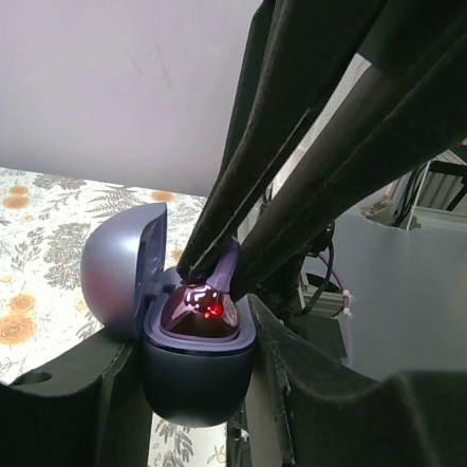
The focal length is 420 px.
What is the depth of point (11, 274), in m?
0.516
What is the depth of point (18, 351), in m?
0.422
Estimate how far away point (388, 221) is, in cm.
77.0
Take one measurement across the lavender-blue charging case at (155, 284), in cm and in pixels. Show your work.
True size ≈ 5.4 cm
Opposite edges: (113, 217), (235, 411)
Apparent size = √((235 − 113)² + (411 − 217)²) = 229 px
